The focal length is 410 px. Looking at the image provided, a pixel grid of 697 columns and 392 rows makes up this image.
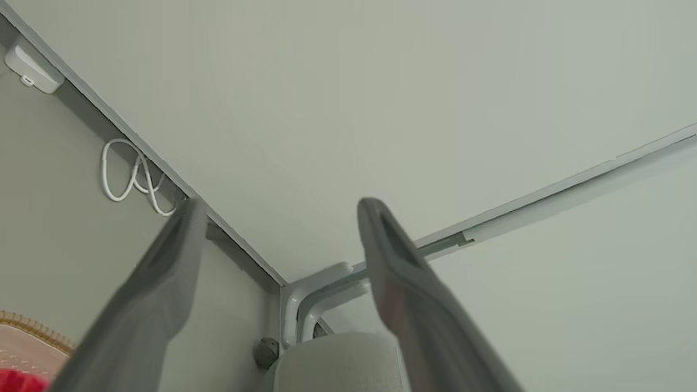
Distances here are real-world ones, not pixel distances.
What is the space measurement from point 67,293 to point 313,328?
0.591 m

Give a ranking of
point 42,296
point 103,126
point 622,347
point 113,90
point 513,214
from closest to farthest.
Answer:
point 42,296 < point 113,90 < point 103,126 < point 513,214 < point 622,347

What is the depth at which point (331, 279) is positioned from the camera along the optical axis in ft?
3.219

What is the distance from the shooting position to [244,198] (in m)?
0.828

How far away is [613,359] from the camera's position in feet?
3.965

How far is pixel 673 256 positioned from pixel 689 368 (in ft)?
1.696

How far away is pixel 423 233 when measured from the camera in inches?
35.79

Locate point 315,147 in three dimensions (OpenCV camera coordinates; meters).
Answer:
(-0.061, -0.092, 0.761)

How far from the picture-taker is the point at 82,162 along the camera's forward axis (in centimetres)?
67.3

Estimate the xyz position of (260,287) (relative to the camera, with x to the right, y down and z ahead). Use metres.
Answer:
(-0.221, 0.231, 1.016)

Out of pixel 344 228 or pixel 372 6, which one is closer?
pixel 372 6

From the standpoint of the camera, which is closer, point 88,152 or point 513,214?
point 88,152

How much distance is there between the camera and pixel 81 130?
698 mm

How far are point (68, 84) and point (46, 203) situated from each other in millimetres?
277

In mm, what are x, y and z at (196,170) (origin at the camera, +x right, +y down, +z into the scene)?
(-301, -51, 777)

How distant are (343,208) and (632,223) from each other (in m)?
0.597

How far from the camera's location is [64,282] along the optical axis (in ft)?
1.810

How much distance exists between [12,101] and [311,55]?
500 mm

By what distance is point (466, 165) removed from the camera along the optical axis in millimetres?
804

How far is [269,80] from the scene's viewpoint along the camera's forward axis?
0.674 m

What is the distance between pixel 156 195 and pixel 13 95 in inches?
12.27

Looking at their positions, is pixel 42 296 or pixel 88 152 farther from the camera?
pixel 88 152

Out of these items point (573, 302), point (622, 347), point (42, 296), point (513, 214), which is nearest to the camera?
point (42, 296)
